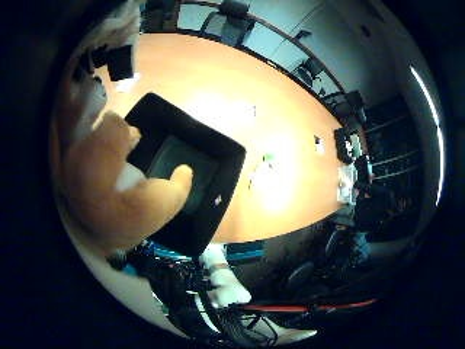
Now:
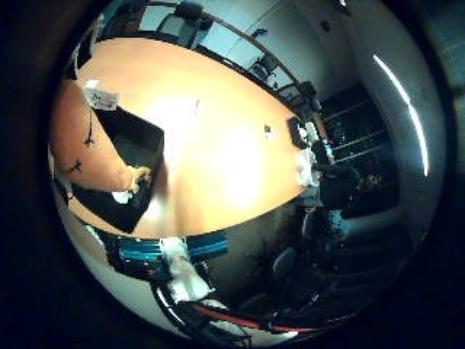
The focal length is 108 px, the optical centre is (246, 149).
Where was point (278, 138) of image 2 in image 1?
[325, 151]
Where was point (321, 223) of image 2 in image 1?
[346, 242]
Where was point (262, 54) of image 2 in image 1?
[307, 57]
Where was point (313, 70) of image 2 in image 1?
[357, 77]
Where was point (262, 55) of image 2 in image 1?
[306, 59]
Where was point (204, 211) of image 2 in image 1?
[251, 220]
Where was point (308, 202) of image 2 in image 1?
[341, 220]
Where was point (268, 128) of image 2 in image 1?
[317, 139]
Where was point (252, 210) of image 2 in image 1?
[293, 223]
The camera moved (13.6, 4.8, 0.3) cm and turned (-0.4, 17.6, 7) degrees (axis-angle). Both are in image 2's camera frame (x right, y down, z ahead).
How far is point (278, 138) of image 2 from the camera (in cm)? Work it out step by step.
In image 1: (325, 151)
Lens distortion: too large to triangulate
Estimated depth ≈ 117.9 cm
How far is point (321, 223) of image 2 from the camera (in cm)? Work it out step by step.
In image 1: (346, 242)
Lens distortion: too large to triangulate
Estimated depth ≈ 171.9 cm
